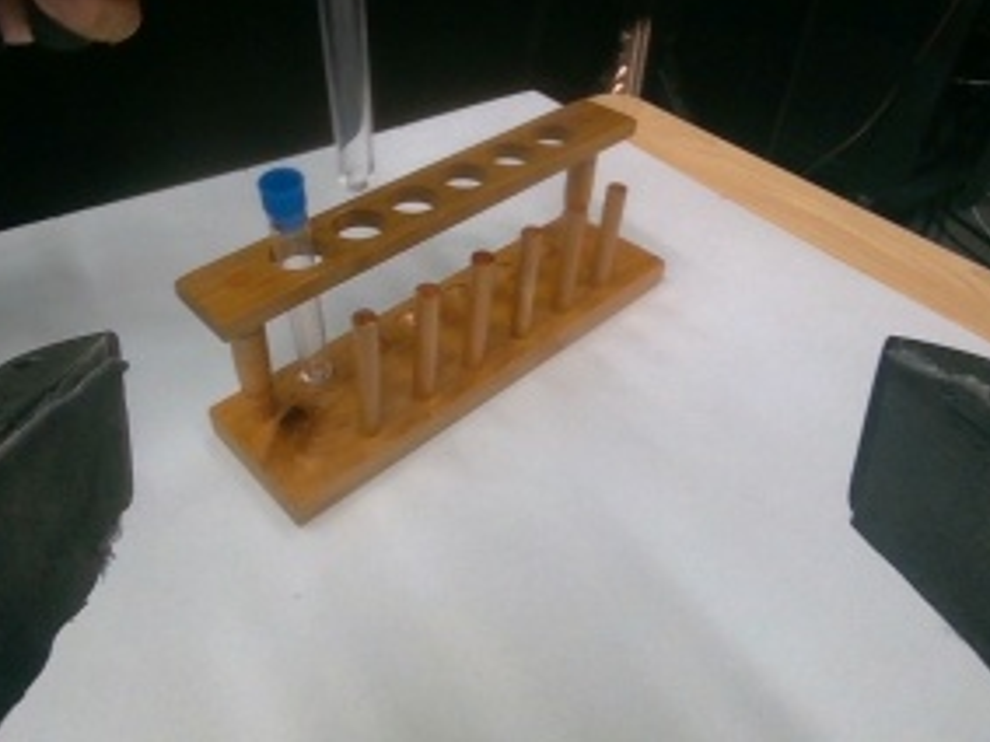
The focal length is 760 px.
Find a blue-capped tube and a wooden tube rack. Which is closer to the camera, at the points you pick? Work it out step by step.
Blue-capped tube: pixel (281, 183), depth ≈ 26.1 cm
Wooden tube rack: pixel (425, 355), depth ≈ 31.4 cm
Depths: 26.1 < 31.4
Closer to the camera: blue-capped tube
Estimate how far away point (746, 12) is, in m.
1.391
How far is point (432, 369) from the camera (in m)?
0.320
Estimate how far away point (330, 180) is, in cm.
51.0
